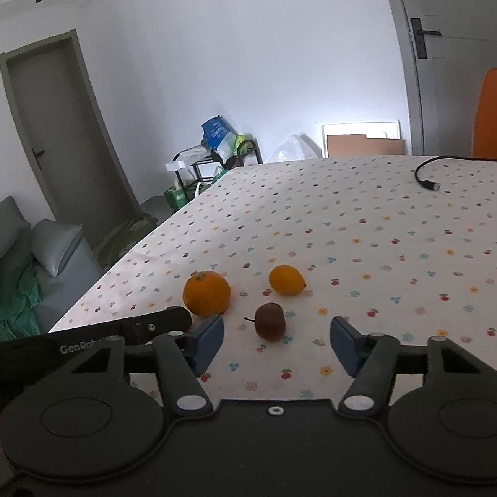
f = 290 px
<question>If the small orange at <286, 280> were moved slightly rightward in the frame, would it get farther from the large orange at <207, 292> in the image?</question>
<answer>yes</answer>
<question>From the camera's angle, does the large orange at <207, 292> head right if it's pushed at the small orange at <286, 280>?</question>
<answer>yes</answer>
